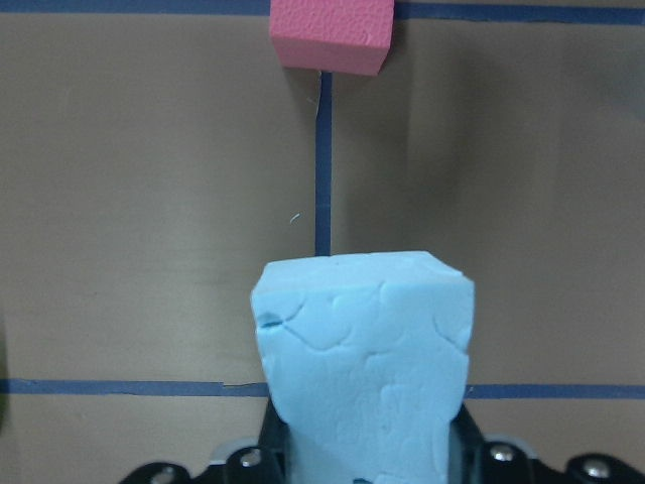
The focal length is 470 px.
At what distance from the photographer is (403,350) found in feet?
0.430

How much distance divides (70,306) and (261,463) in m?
0.261

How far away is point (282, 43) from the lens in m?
0.258

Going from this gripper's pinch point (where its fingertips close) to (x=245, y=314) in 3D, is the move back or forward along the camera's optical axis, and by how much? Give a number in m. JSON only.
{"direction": "forward", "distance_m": 0.159}

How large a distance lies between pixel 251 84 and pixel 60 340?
0.710 feet

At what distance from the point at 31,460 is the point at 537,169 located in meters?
0.405

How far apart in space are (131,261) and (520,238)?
10.35 inches

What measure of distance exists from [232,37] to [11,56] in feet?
0.466

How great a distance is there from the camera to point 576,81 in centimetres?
30.4

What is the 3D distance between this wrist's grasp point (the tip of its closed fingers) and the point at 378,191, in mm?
177

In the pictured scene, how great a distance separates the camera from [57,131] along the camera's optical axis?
0.303m

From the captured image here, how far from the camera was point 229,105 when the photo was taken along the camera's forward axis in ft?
0.991

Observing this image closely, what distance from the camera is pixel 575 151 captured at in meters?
0.309

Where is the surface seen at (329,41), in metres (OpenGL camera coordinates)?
(0.001, 0.106, -0.247)

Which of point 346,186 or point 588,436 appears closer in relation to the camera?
point 346,186

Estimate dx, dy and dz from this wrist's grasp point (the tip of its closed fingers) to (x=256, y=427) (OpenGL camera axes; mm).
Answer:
(-61, -73, -168)

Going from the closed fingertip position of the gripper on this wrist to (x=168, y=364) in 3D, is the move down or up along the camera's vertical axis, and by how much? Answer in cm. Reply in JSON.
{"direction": "down", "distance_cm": 2.7}

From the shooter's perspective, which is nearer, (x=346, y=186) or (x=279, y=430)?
(x=279, y=430)

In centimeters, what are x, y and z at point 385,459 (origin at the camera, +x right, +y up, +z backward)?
(1.7, -6.4, -13.7)

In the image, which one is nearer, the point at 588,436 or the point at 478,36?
the point at 478,36

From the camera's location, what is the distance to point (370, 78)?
30.2cm

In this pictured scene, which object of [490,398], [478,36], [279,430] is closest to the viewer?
[279,430]

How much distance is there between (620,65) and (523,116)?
71 mm

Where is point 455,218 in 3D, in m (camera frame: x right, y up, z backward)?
(0.086, 0.015, -0.313)

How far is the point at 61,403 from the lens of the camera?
0.324 meters

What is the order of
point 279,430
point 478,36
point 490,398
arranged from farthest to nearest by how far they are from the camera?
point 490,398, point 478,36, point 279,430

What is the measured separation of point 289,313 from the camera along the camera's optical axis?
0.129 meters
